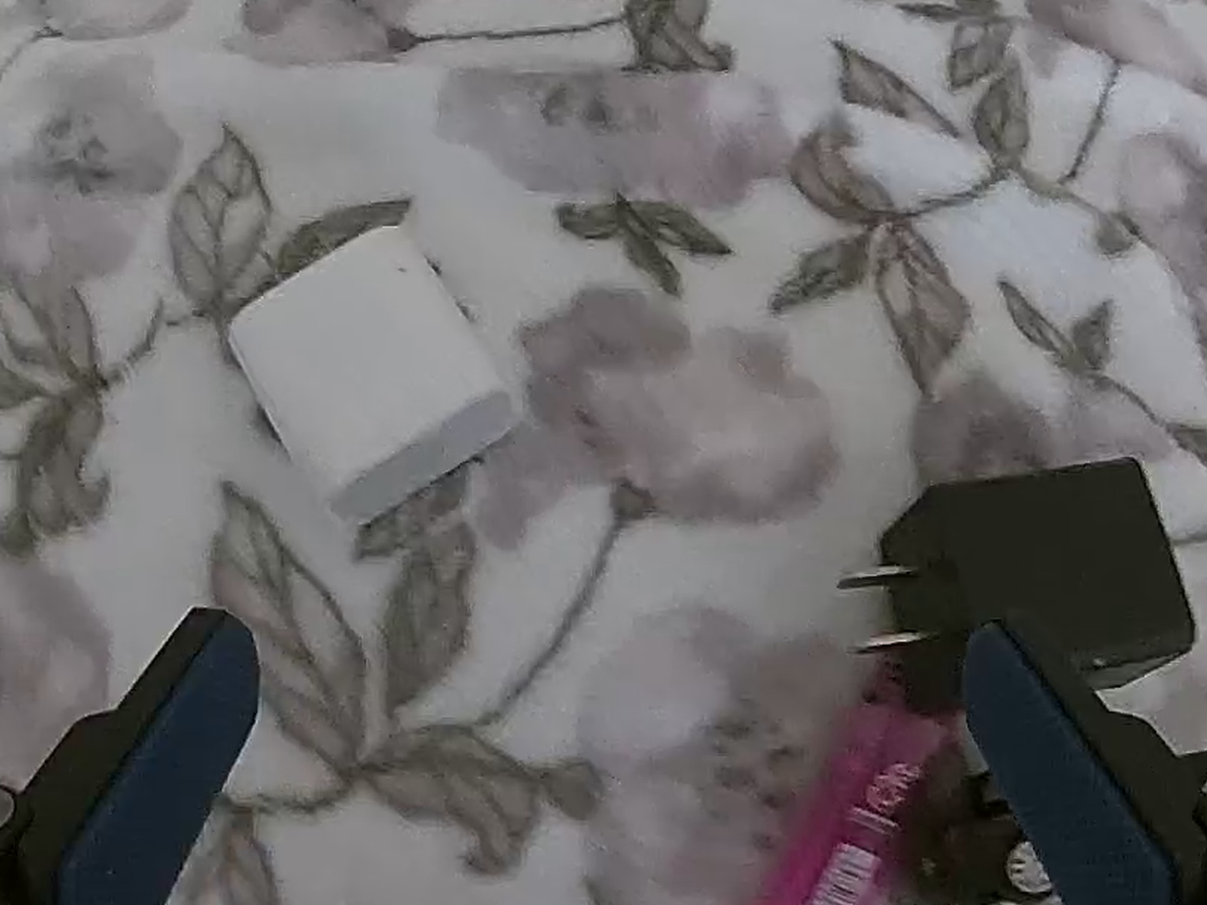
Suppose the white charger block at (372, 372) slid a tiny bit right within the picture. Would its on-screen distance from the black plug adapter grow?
No
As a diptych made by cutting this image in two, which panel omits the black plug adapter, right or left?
Left
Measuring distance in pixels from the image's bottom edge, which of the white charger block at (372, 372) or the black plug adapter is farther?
The white charger block
